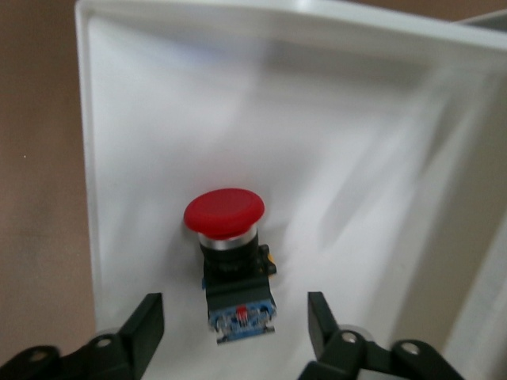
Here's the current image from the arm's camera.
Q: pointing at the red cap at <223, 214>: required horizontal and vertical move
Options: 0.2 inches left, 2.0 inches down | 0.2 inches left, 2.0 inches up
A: 0.2 inches left, 2.0 inches up
